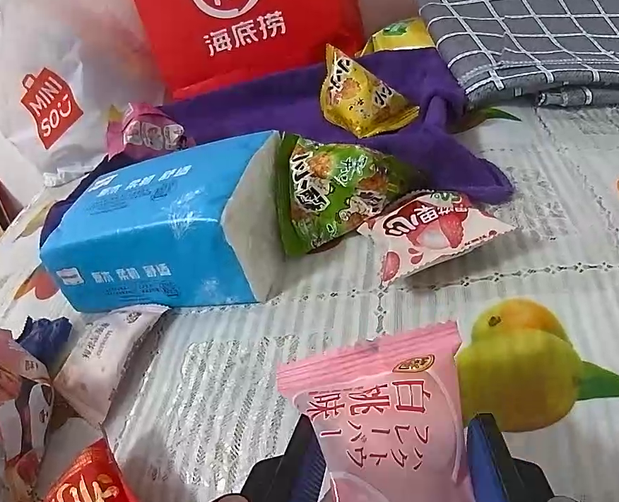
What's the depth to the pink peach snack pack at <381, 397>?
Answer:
10.5 cm.
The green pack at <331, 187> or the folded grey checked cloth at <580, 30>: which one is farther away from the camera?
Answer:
The folded grey checked cloth.
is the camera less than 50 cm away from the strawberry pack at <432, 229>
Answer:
Yes.
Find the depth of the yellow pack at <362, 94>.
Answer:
31.3 cm.
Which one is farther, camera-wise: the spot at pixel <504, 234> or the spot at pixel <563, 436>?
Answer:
The spot at pixel <504, 234>.
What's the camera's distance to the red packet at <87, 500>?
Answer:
13.3 cm.
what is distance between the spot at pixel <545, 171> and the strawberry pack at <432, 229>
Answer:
10.4 cm.
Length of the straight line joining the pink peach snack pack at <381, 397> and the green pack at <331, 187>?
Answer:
13.5 cm.
